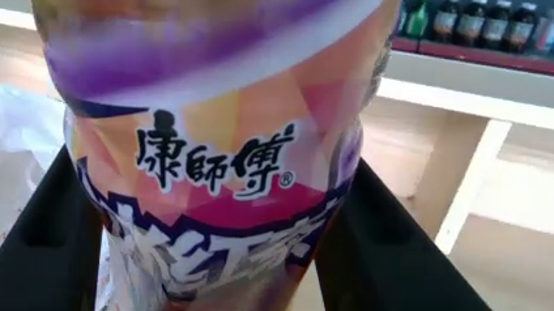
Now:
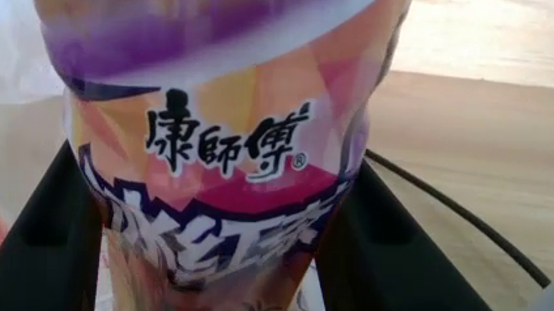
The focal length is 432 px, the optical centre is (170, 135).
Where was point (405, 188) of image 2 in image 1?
hidden
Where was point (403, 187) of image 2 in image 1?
hidden
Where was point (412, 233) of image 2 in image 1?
on the gripper
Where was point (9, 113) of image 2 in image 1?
out of view
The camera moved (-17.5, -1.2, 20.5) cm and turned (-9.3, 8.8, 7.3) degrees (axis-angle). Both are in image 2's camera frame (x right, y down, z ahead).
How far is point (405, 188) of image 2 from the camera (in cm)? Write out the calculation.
Match in image 1: hidden, so can't triangulate
Depth ≈ 27.3 cm
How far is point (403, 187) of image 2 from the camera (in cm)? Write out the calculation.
Match in image 1: hidden, so can't triangulate
Depth ≈ 27.4 cm
